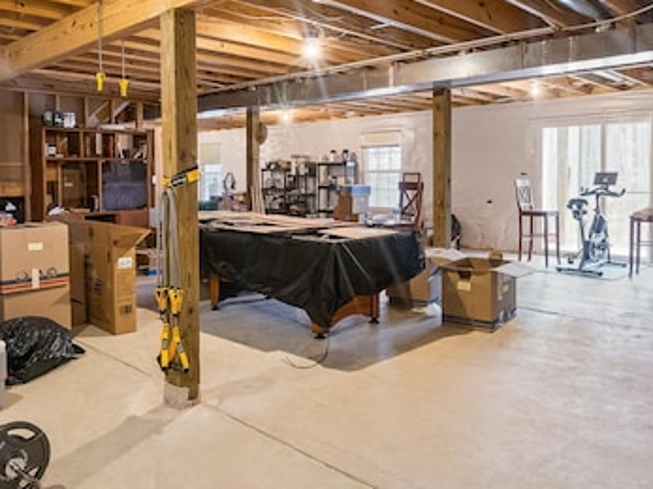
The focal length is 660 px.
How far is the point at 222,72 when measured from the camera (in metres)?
7.46

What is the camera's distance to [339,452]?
3.03 metres

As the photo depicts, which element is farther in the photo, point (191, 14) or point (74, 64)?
point (74, 64)

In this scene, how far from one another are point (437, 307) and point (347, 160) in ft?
21.1

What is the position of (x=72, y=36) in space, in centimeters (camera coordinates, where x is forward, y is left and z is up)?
(460, 175, 142)

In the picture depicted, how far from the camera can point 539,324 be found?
5697 mm

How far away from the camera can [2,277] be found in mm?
4560

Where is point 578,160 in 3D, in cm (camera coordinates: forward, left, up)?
(1039, -376, 122)

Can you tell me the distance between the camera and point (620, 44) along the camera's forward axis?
539 cm

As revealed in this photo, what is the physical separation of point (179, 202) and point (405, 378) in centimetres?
178

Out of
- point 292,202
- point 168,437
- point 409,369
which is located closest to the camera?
point 168,437

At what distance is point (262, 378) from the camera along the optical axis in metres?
4.13

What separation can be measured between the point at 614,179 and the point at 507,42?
3.41 meters

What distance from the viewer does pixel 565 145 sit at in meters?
10.4

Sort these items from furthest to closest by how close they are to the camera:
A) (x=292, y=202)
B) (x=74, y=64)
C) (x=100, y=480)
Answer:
(x=292, y=202), (x=74, y=64), (x=100, y=480)

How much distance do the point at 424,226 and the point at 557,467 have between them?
8.52m

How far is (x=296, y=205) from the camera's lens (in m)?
12.6

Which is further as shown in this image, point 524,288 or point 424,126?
point 424,126

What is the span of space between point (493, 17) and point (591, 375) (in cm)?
279

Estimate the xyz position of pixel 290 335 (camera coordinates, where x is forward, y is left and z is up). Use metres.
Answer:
(5.21, 0.29, -0.73)

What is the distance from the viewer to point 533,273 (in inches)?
336

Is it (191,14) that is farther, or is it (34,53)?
(34,53)

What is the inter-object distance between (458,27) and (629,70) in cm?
324
